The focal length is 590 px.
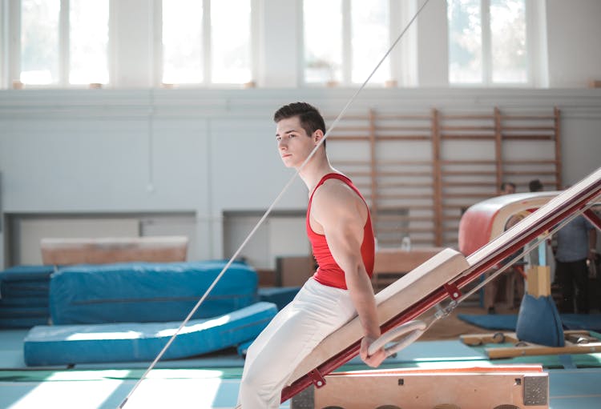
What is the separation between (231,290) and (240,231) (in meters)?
3.00

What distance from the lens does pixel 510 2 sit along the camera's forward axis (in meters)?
9.02

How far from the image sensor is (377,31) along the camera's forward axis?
349 inches

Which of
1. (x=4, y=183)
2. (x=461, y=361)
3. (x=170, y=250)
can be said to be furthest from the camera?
(x=4, y=183)

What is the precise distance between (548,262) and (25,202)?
6.66 meters

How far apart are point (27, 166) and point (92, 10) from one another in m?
2.50

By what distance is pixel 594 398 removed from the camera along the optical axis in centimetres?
333

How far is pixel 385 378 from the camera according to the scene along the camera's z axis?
2.81 m

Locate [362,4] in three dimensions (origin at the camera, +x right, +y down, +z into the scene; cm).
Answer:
(93, -299, 888)

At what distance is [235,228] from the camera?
8.55m

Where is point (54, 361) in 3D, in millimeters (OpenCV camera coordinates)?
(-1854, 1185, 4480)

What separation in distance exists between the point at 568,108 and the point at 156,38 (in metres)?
6.02

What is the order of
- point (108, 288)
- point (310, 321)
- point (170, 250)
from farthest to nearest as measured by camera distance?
point (170, 250) > point (108, 288) > point (310, 321)

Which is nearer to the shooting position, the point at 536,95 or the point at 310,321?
the point at 310,321

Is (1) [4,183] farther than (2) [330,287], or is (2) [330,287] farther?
(1) [4,183]

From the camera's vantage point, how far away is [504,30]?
354 inches

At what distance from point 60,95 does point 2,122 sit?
0.86 m

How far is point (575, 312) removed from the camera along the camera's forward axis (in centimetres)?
664

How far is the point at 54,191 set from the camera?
810 cm

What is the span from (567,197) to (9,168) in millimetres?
7593

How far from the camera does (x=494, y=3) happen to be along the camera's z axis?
8977 mm

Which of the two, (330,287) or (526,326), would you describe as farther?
(526,326)

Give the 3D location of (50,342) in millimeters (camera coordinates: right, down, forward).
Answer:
(-1877, 1037, 4465)
